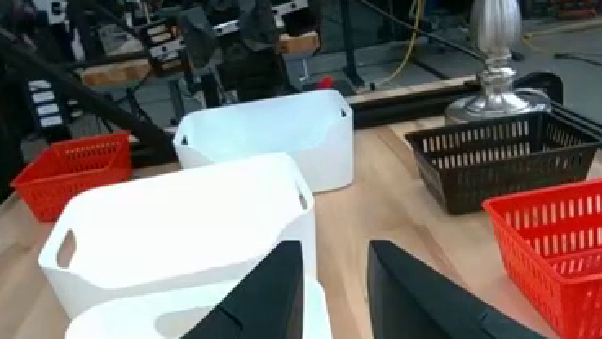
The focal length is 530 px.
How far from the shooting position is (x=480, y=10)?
24.52 inches

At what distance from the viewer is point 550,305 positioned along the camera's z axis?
0.335 metres

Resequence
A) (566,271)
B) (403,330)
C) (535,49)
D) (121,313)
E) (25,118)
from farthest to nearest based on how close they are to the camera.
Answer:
1. (535,49)
2. (25,118)
3. (566,271)
4. (121,313)
5. (403,330)

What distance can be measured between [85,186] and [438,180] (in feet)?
1.278

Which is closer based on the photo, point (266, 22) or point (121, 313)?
point (121, 313)

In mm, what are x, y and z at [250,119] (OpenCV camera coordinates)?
(-63, -62, 669)

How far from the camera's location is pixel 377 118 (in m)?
0.789

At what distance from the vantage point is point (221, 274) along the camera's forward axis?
305 mm

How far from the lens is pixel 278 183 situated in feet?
1.488

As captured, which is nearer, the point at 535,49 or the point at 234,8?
the point at 234,8

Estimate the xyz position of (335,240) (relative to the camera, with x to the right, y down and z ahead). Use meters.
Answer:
(0.031, 0.065, 0.488)

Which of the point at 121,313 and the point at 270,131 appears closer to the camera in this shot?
the point at 121,313

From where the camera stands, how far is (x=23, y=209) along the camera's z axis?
0.682 m

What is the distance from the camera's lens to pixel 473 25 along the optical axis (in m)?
0.635

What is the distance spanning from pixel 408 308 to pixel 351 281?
0.347 meters

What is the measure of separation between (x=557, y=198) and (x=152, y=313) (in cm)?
30.0

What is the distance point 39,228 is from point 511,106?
57.2 centimetres

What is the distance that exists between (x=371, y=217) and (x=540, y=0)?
5311 millimetres

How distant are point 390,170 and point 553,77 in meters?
0.315

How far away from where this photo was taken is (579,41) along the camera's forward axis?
15.419 feet

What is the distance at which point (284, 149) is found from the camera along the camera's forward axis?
0.678 m

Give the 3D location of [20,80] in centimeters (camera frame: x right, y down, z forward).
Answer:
(-39.6, -12.5, 74.7)

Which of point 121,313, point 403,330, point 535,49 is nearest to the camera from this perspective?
point 403,330
